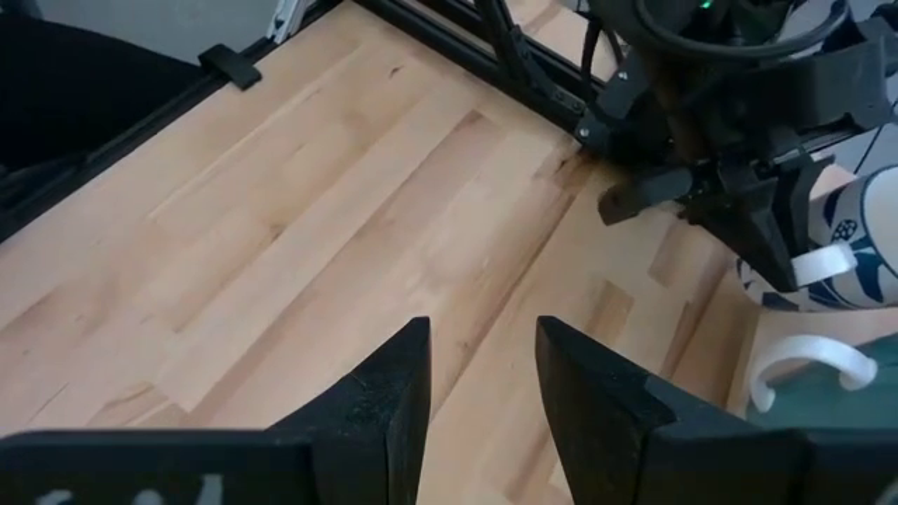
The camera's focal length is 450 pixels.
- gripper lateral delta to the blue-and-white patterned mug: right 0.234 m
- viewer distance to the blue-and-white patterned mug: 0.270 m
